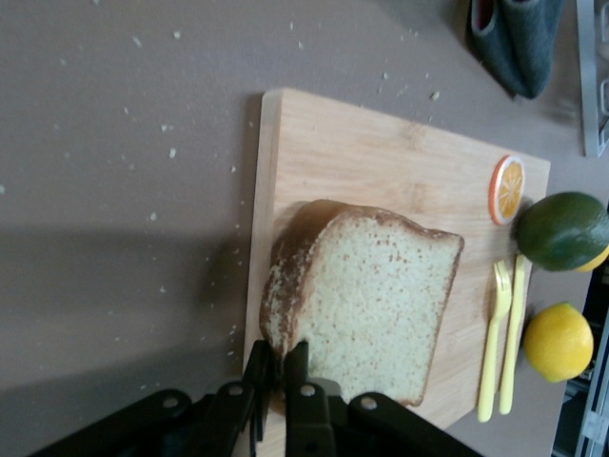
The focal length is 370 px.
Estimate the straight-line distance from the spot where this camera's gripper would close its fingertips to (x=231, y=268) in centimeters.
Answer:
5.0

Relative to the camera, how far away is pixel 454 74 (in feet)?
0.86

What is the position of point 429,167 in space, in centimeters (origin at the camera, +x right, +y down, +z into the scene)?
(7.9, -4.0, 23.6)

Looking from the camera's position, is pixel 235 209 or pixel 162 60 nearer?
pixel 162 60

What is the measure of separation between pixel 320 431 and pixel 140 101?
0.13 meters

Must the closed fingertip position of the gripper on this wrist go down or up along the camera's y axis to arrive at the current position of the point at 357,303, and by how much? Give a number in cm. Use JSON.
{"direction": "up", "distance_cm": 2.7}

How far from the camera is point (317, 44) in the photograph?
0.609 feet

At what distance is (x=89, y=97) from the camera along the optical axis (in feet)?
0.42

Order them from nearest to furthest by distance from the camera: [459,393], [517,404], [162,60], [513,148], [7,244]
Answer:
[7,244]
[162,60]
[459,393]
[513,148]
[517,404]

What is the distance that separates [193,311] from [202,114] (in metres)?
0.09

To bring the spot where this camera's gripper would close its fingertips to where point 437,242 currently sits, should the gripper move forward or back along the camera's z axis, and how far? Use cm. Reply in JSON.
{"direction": "forward", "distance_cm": 2.3}

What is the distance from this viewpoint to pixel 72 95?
4.95 inches

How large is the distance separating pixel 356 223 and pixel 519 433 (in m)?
0.49

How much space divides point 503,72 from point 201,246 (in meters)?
0.28

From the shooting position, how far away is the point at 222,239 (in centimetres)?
17.0

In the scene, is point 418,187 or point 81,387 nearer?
point 81,387

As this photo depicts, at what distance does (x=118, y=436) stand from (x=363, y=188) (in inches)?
6.03

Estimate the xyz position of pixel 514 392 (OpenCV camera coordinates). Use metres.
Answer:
(0.253, 0.199, 0.446)

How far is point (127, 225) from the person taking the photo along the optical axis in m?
0.14

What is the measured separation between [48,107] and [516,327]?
404mm

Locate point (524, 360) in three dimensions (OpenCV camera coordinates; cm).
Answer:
(27.0, 16.1, 45.1)

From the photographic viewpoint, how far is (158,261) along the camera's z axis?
15.3cm

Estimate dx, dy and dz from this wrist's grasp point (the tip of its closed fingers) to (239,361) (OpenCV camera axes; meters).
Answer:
(-0.023, 0.007, 0.022)

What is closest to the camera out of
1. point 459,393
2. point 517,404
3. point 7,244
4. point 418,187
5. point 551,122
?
point 7,244

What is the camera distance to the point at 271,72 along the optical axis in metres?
0.17

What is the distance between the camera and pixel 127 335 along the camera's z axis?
15.0 centimetres

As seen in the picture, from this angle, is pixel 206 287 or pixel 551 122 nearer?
pixel 206 287
